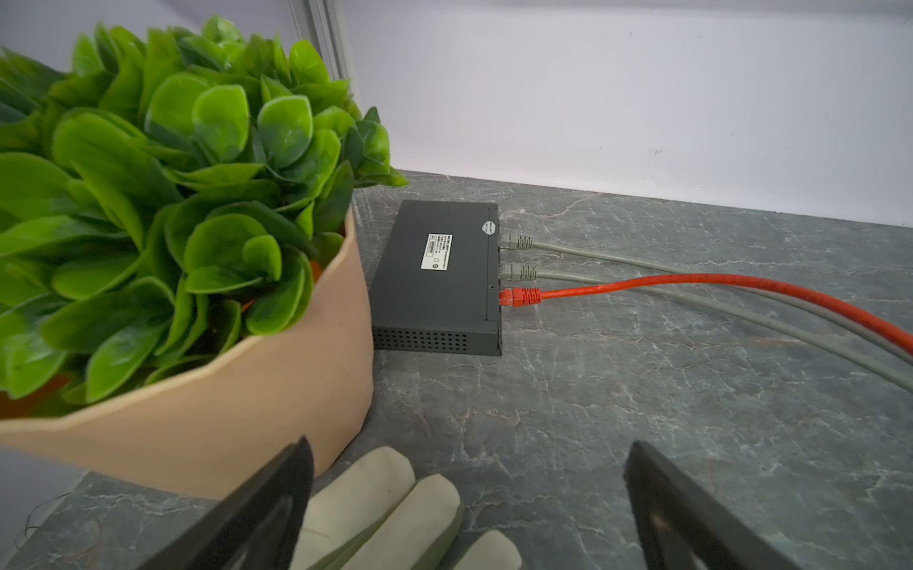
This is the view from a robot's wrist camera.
estimated width of the black switch at (434, 276): 10.2 centimeters
true distance the potted green plant at (148, 197) to the black switch at (434, 276): 18.5 centimeters
farther one between the black switch at (434, 276) and the pale glove at (376, 498): The black switch
